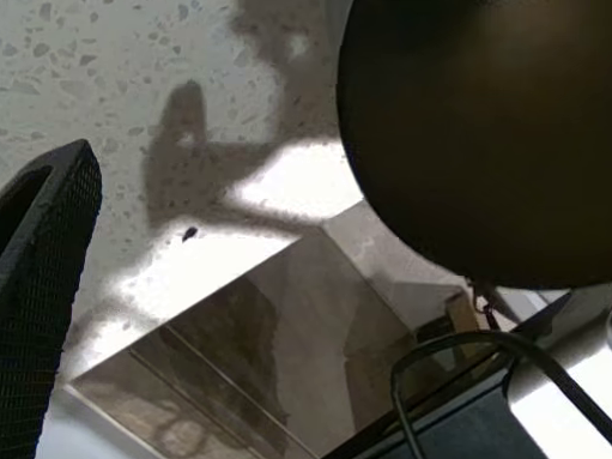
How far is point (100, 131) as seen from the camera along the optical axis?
23.2cm

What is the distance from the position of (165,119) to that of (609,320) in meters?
0.216

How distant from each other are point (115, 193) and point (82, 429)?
0.524 metres

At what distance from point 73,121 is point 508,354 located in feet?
0.722

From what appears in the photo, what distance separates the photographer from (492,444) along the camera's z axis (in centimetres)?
35.8

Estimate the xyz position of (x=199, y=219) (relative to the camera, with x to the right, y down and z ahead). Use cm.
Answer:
(-3.5, -0.3, 25.4)

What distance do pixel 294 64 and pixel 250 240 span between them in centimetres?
6.4

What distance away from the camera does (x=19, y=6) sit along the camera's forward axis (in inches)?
8.19

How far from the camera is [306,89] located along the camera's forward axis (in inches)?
9.12

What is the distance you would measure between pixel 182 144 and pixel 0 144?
5.3 centimetres

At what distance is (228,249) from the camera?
0.860 ft

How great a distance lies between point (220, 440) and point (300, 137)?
1.791 feet

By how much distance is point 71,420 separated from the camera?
0.701m

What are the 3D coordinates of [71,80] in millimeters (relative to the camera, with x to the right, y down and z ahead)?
(-67, -42, 222)

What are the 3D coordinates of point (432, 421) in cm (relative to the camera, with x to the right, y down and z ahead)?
(5.9, 8.9, 36.2)

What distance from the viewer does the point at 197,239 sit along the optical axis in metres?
0.258

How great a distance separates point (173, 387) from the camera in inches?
27.51

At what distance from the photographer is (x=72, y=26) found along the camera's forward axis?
0.699ft
